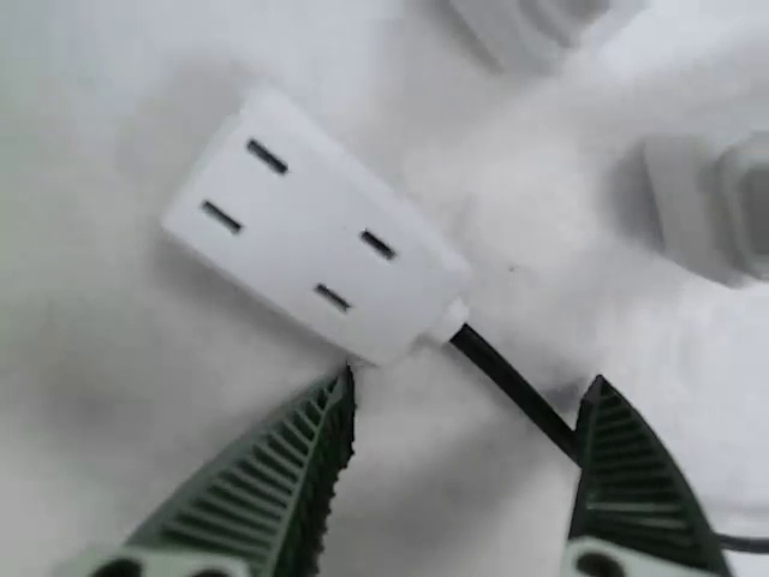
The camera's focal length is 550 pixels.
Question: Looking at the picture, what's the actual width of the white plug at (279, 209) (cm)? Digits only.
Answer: 2.6

